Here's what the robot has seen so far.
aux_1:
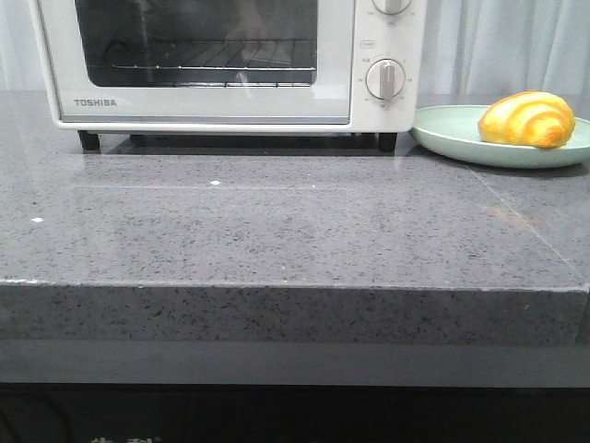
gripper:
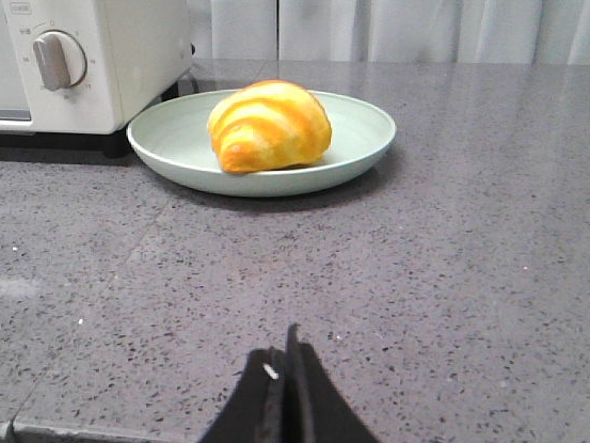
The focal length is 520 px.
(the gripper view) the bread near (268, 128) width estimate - 3.0 inches
